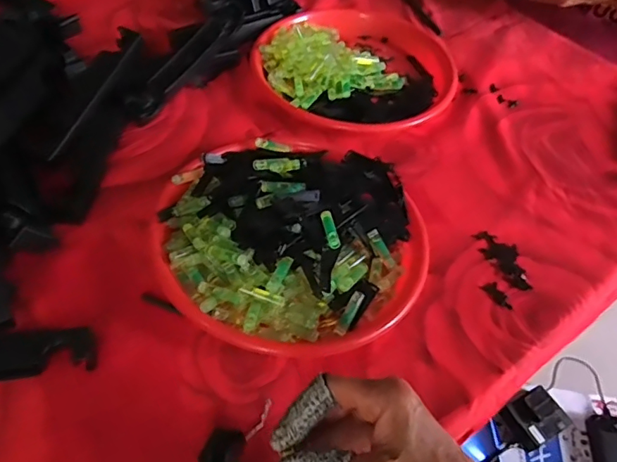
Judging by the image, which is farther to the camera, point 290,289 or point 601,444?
point 601,444

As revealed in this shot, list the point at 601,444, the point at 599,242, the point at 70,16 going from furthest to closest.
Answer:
the point at 601,444 > the point at 70,16 > the point at 599,242

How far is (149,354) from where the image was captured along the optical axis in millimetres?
432

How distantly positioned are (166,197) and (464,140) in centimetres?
35.3

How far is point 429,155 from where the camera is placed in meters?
0.610

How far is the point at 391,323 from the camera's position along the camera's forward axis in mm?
456

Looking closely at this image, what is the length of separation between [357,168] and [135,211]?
0.760ft

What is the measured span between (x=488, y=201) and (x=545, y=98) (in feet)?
0.729

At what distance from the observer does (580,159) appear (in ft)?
2.041

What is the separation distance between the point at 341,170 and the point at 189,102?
0.780 feet

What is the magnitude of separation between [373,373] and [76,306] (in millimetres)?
268

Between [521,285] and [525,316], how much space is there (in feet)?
0.111

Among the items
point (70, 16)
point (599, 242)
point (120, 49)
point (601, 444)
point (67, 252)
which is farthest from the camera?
point (601, 444)

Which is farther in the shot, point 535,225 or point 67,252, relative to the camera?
point 535,225

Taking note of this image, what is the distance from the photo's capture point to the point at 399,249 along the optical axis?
49.3 centimetres

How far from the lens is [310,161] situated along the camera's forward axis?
530 mm

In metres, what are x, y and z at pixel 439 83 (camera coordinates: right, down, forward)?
(0.168, -0.190, 0.686)

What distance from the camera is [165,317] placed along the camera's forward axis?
17.74 inches

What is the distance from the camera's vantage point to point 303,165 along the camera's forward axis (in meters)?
0.517

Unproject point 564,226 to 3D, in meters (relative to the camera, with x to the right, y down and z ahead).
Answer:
(0.268, -0.004, 0.556)

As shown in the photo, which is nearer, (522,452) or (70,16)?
(70,16)

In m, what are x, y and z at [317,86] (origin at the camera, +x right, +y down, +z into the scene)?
(0.010, -0.178, 0.649)

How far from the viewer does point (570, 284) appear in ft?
1.667
